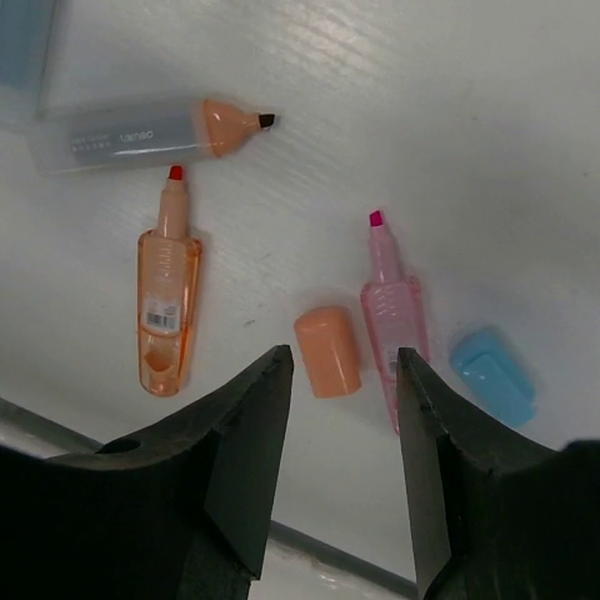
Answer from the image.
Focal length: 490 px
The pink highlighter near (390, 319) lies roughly 72 millimetres from the fingertips.
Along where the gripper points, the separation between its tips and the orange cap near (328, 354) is 42 millimetres.
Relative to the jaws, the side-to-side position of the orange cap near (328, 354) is 9 millimetres to the left.
